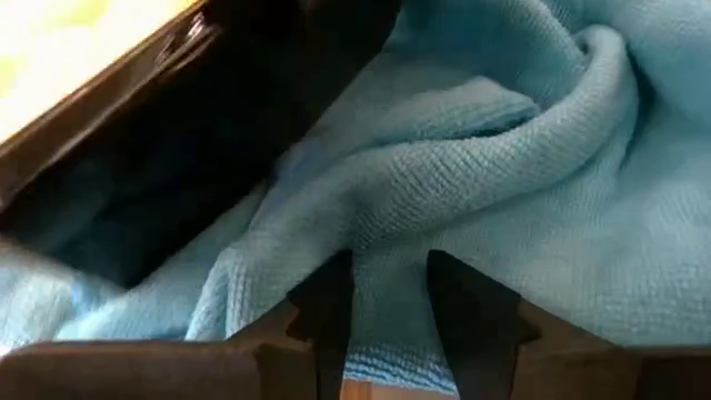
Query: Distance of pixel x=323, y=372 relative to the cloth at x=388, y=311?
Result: 4 cm.
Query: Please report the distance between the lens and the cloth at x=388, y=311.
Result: 10 cm.
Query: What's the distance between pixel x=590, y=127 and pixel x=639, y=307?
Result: 5 cm.
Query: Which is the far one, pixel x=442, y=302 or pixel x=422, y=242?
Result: Pixel x=422, y=242.
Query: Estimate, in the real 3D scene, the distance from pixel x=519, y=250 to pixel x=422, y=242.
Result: 3 cm.
